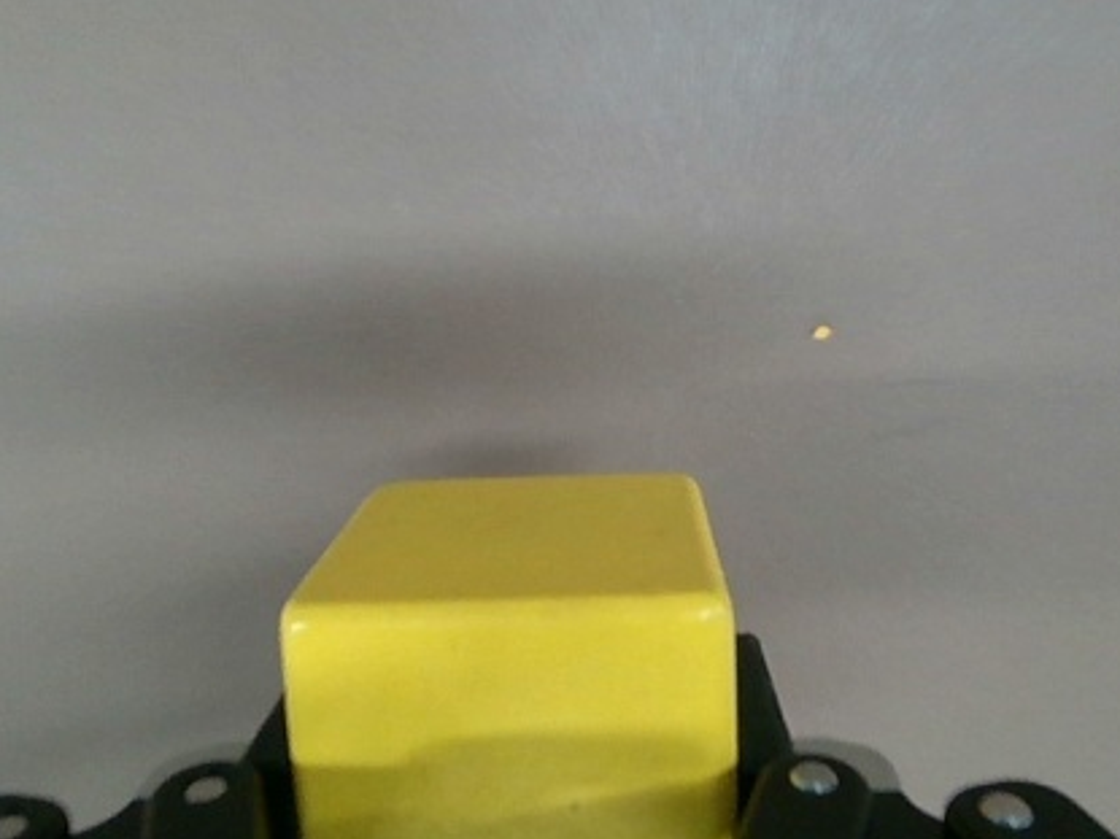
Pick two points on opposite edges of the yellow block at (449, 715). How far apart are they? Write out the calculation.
True size ≈ 4.9 cm
Edge pixels: (291, 719), (736, 708)
Apparent size = √((736 - 291)² + (719 - 708)²) = 445 px
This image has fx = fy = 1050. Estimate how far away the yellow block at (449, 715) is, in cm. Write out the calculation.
Distance = focal length × true size / apparent size = 1050 × 4.9 / 445 = 11.6 cm
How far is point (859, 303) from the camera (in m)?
0.22
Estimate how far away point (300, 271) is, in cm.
21.6
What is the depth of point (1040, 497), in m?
0.22
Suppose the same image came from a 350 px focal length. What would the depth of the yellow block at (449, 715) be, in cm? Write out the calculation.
Distance = focal length × true size / apparent size = 350 × 4.9 / 445 = 3.9 cm
